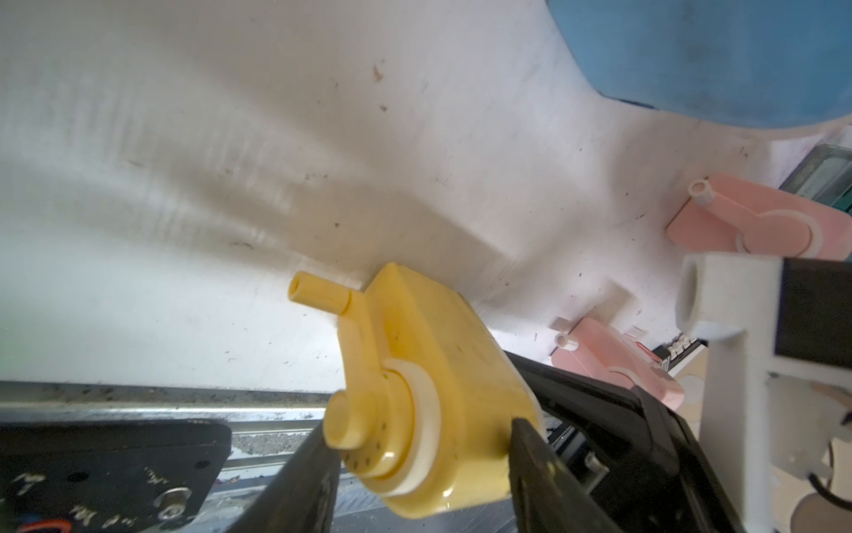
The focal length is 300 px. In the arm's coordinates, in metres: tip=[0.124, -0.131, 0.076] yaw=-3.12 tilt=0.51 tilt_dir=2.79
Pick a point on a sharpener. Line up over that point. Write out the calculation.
Sharpener: at (433, 368)
Going straight down, the gripper lands at: (425, 434)
Error right in the picture: about 0.006 m
Error up in the picture: about 0.021 m
Picture right, in the arm's axes = (cos(yaw), sin(yaw)) = (cos(-3.12), sin(-3.12)) = (-1.000, -0.022)
Picture up, in the arm's axes = (-sin(yaw), cos(yaw)) = (0.022, -1.000)
Move = error right * picture right + error up * picture up = 0.006 * (-1.000, -0.022) + 0.021 * (0.022, -1.000) = (-0.006, -0.021) m
Target = tip + move = (0.124, -0.131) + (-0.006, -0.021) = (0.118, -0.152) m
Distance to move = sqrt((-0.006)^2 + (-0.021)^2) = 0.022 m
Lined up already (within 0.02 m)? 0.022 >= 0.02, so no
